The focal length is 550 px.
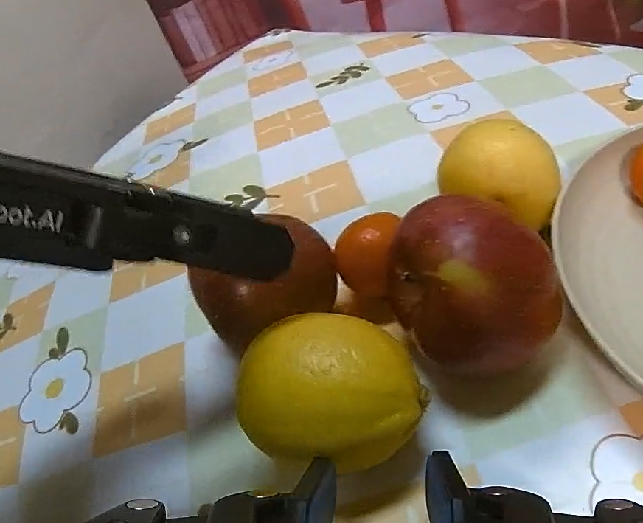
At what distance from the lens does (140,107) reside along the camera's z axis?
116.4 centimetres

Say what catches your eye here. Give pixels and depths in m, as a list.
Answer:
- bright yellow lemon (327, 392): 0.148 m

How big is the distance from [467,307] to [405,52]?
34.9 centimetres

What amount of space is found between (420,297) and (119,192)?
11.0 cm

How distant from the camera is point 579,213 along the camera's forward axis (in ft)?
0.726

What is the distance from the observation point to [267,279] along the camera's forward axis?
164 millimetres

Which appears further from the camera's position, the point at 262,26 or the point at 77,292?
the point at 262,26

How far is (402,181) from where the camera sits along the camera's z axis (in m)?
0.311

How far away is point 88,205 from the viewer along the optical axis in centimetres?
10.7

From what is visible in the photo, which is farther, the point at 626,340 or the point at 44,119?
the point at 44,119

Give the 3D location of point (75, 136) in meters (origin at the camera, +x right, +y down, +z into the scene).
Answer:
(-0.577, -0.304, 1.183)

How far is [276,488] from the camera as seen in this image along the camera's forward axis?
195 millimetres

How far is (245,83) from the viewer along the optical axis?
0.519m

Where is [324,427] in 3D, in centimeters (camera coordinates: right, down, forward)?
(0.0, 4.6, 14.8)

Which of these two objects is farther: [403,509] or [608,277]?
[608,277]

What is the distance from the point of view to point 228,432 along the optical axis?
0.222 m

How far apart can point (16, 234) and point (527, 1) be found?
3.032ft

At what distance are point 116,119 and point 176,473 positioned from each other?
112.3cm
